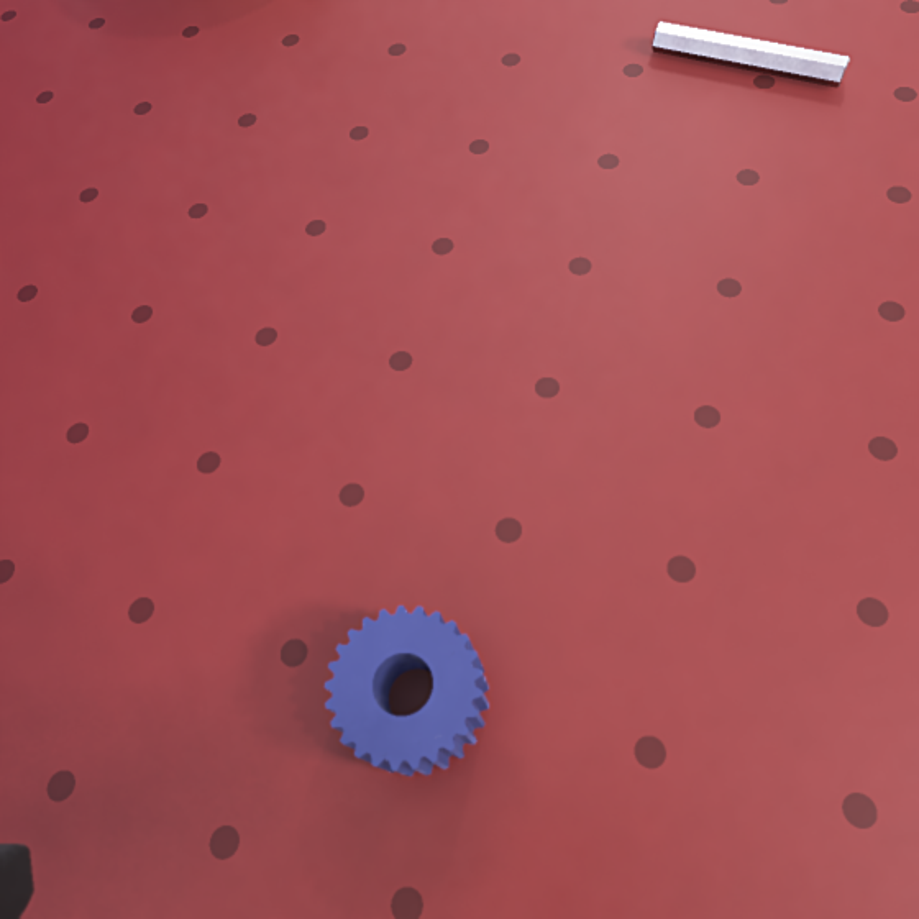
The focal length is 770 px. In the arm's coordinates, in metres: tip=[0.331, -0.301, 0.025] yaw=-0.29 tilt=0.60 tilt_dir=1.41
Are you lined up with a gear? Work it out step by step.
Gear: at (374, 681)
Spot straight below the gripper: (518, 855)
Gap right in the picture ≈ -0.028 m
Gap up in the picture ≈ 0.032 m
Picture right, in the arm's axes = (cos(yaw), sin(yaw)) = (cos(-0.29), sin(-0.29)) = (0.958, -0.286)
Picture up, in the arm's axes = (-sin(yaw), cos(yaw)) = (0.286, 0.958)
Move = gap right · picture right + gap up · picture up = -0.028 · (0.958, -0.286) + 0.032 · (0.286, 0.958) = (-0.018, 0.039) m
Target = tip + move = (0.331, -0.301) + (-0.018, 0.039) = (0.313, -0.262) m
Length of the move = √((-0.018)² + 0.039²) = 0.043 m
Lined up (within 0.02 m)? 0.043 ≥ 0.02, so no
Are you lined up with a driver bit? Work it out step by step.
Driver bit: at (750, 54)
Spot straight below the gripper: (518, 855)
Gap right in the picture ≈ 0.081 m
Gap up in the picture ≈ 0.228 m
Picture right, in the arm's axes = (cos(yaw), sin(yaw)) = (cos(-0.29), sin(-0.29)) = (0.958, -0.286)
Picture up, in the arm's axes = (-sin(yaw), cos(yaw)) = (0.286, 0.958)
Move = gap right · picture right + gap up · picture up = 0.081 · (0.958, -0.286) + 0.228 · (0.286, 0.958) = (0.143, 0.195) m
Target = tip + move = (0.331, -0.301) + (0.143, 0.195) = (0.474, -0.106) m
Length of the move = √(0.143² + 0.195²) = 0.242 m
Lined up (within 0.02 m)? 0.242 ≥ 0.02, so no
